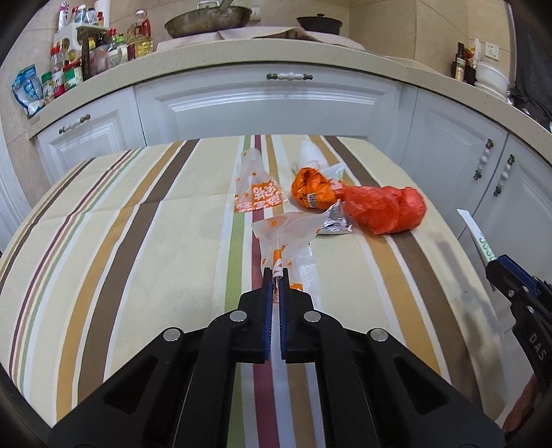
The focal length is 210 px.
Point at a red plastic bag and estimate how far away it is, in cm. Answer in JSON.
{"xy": [386, 208], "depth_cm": 17.7}
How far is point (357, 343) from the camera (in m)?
0.066
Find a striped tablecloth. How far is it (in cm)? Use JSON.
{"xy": [137, 241], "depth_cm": 19.1}
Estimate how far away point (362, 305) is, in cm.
14.5
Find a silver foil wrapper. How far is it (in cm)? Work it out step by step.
Pixel: (334, 222)
Opposite edges: (334, 203), (334, 234)
Span in pixels = 234 - 203 = 31 px
Real span ≈ 2.9 cm
Depth = focal length × real span / span in pixels = 210 × 2.9 / 31 = 19.6 cm
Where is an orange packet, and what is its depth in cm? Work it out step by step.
Pixel: (312, 187)
Opposite edges: (300, 205), (325, 177)
Span in pixels = √((325 - 300)² + (205 - 177)²) = 38 px
Real span ≈ 4.0 cm
Depth = focal length × real span / span in pixels = 210 × 4.0 / 38 = 22.1 cm
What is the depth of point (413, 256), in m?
0.179
